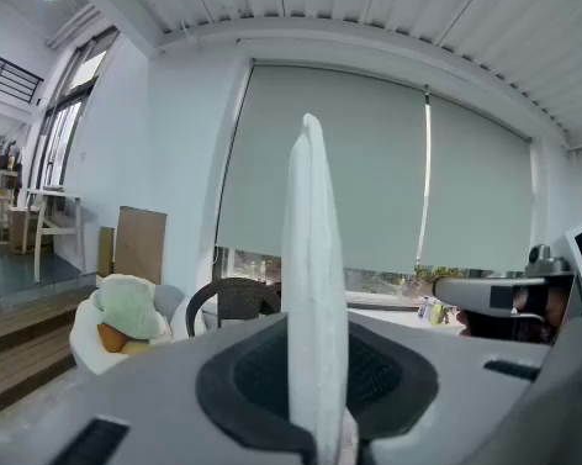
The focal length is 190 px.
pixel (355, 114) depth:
1.4 meters
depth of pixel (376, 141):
1.4 meters
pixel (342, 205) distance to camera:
1.4 meters
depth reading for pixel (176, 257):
1.4 meters
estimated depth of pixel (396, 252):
1.4 meters
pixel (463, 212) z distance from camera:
1.3 meters
